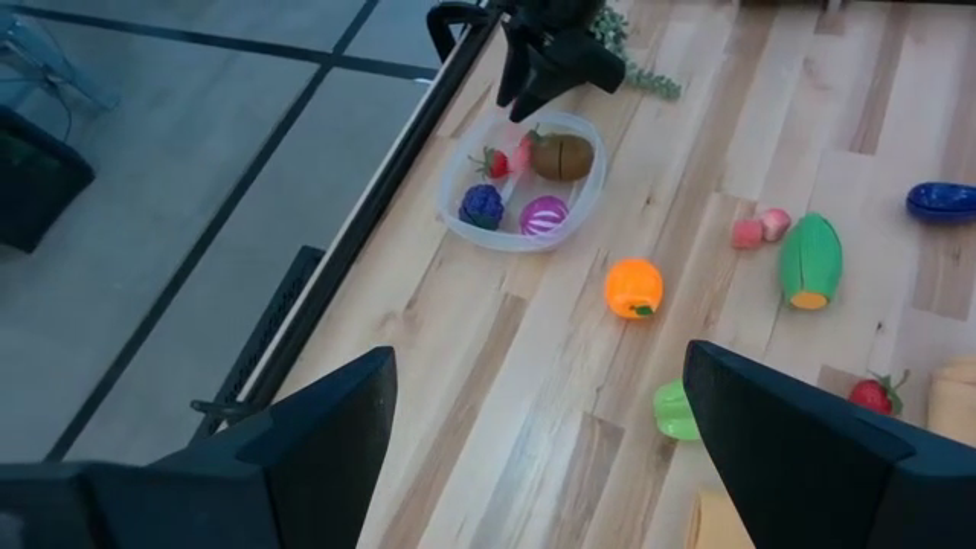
Shift needed to aim at the red strawberry seen at (873, 394), excluding any forward motion? Answer in a sentence.

The planar move that aligns the end effector with the red strawberry seen at (873, 394) is 281 millimeters right and 155 millimeters down.

Shift needed to aim at the brown kiwi seen at (560, 150), excluding any forward motion? Answer in a sentence.

The planar move that aligns the end effector with the brown kiwi seen at (560, 150) is 60 millimeters right and 6 millimeters up.

how far left-right is the green ridged fruit seen at (812, 258) relative to the hand
Answer in a sentence.

The lateral move that lines the hand up with the green ridged fruit seen at (812, 258) is 260 millimeters right.

What's the depth of the red strawberry seen at (873, 394) in this frame? Answer in a sentence.

By my estimate, the red strawberry seen at (873, 394) is 375 millimeters from the camera.

Along the gripper's forward direction, how far do the fingertips have left to the brown kiwi seen at (560, 150)? Answer in a sentence.

For the fingertips to be even with the brown kiwi seen at (560, 150), the arm must advance 441 millimeters.

